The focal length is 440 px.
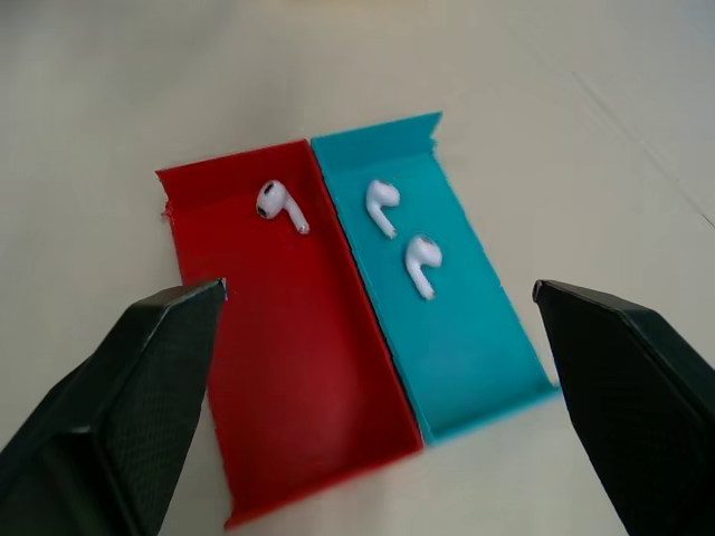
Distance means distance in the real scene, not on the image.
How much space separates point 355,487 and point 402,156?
7.37 inches

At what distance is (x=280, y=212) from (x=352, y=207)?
0.135 feet

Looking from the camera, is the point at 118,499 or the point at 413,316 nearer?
the point at 118,499

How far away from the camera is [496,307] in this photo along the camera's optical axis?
0.242 meters

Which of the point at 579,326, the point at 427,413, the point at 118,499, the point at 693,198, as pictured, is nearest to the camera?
the point at 118,499

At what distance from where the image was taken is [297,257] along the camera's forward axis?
0.785ft

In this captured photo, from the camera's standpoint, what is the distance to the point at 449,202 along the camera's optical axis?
0.270 metres

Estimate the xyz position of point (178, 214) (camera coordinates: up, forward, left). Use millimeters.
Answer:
(26, 239, 95)

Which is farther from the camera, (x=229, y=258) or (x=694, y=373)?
(x=229, y=258)

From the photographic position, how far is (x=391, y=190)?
0.837 ft

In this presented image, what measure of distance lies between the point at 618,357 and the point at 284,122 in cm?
25.3

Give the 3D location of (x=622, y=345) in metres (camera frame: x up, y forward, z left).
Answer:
(-0.013, 0.069, -0.043)

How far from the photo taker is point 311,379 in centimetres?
21.0

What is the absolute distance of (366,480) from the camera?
0.193m

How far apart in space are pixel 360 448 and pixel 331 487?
24mm

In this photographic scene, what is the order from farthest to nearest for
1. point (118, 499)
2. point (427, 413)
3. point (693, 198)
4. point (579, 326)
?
point (693, 198) > point (427, 413) > point (579, 326) > point (118, 499)

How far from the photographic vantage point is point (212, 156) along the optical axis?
10.35 inches

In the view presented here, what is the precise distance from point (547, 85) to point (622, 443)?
1.085ft

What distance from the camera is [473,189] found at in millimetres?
280

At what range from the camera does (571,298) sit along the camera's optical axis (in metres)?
0.087

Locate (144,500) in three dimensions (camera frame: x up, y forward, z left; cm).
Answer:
(-3.5, 6.3, 3.0)

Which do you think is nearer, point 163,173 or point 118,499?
point 118,499
